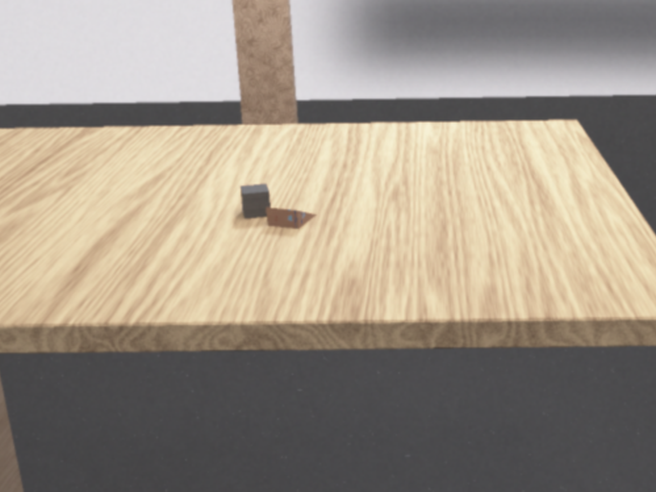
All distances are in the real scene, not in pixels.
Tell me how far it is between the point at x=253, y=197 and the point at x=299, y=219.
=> 7.0 cm.
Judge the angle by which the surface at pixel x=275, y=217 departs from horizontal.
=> 90°.
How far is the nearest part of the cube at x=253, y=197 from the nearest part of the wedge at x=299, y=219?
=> 1.0 cm.
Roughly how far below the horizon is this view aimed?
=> 22°.
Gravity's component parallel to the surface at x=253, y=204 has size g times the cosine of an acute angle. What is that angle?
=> 0°.
